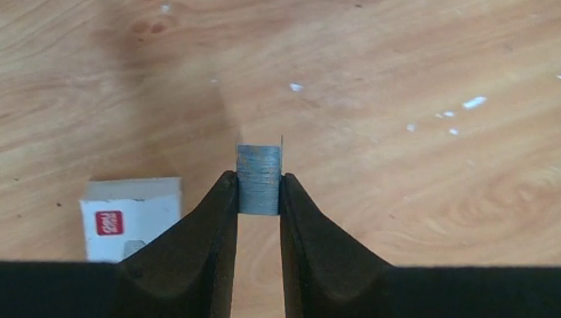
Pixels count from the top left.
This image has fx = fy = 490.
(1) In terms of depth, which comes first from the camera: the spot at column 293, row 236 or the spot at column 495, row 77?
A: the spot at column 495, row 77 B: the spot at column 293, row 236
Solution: B
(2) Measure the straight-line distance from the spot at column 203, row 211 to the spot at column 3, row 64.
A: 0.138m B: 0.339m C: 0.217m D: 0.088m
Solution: D
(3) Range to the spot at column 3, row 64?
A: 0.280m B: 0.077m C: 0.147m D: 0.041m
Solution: C
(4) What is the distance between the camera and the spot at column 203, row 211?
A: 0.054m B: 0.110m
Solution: B
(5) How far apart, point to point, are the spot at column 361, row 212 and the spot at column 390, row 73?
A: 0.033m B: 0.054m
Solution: B
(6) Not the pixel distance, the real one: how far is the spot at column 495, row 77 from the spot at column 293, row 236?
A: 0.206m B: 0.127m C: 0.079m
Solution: B
